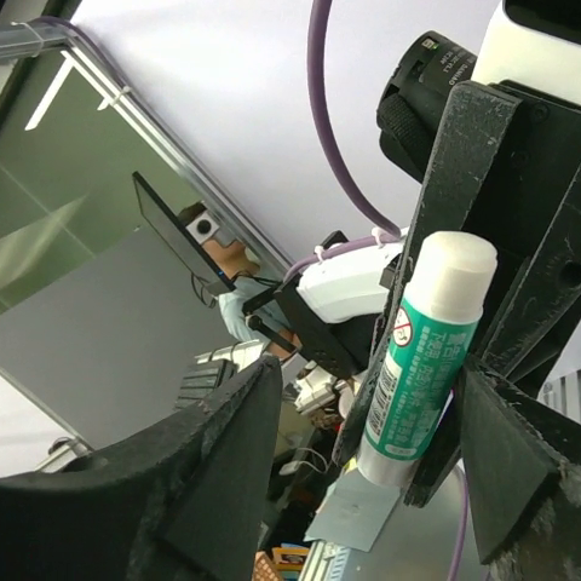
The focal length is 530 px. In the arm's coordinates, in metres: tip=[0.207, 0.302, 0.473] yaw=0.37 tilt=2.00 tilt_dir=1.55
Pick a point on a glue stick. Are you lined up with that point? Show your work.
Glue stick: pixel (437, 317)
Spot straight below the gripper: (381, 376)
Error right in the image ~ 0.025 m
Error up in the image ~ -0.021 m (as if seen from straight overhead; perspective puts the point's pixel above the landing spot)
Image right, in the arm's axes = (cos(yaw), sin(yaw)) = (cos(0.37), sin(0.37)) = (0.932, 0.362)
Image up, in the arm's axes = (-sin(yaw), cos(yaw)) = (-0.362, 0.932)
Move = error right * image right + error up * image up = 0.025 * (0.932, 0.362) + (-0.021) * (-0.362, 0.932) = (0.031, -0.011) m
Target = tip + move = (0.207, 0.302) + (0.031, -0.011) = (0.238, 0.291) m
Distance to move = sqrt(0.031**2 + (-0.011)**2) = 0.033 m
Lined up (within 0.02 m)? 0.033 >= 0.02, so no
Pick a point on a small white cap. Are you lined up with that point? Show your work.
Small white cap: pixel (455, 266)
Spot straight below the gripper: (381, 376)
Error right in the image ~ 0.036 m
Error up in the image ~ -0.023 m (as if seen from straight overhead; perspective puts the point's pixel above the landing spot)
Image right, in the arm's axes = (cos(yaw), sin(yaw)) = (cos(0.37), sin(0.37)) = (0.932, 0.362)
Image up, in the arm's axes = (-sin(yaw), cos(yaw)) = (-0.362, 0.932)
Move = error right * image right + error up * image up = 0.036 * (0.932, 0.362) + (-0.023) * (-0.362, 0.932) = (0.042, -0.008) m
Target = tip + move = (0.207, 0.302) + (0.042, -0.008) = (0.249, 0.294) m
Distance to move = sqrt(0.042**2 + (-0.008)**2) = 0.043 m
Lined up (within 0.02 m)? 0.043 >= 0.02, so no
